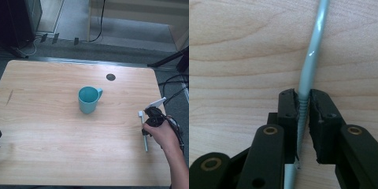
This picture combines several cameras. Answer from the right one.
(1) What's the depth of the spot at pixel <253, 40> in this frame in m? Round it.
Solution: roughly 0.11m
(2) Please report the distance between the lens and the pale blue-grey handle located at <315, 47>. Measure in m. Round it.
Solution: roughly 0.10m
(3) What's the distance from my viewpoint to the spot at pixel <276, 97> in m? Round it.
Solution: roughly 0.12m
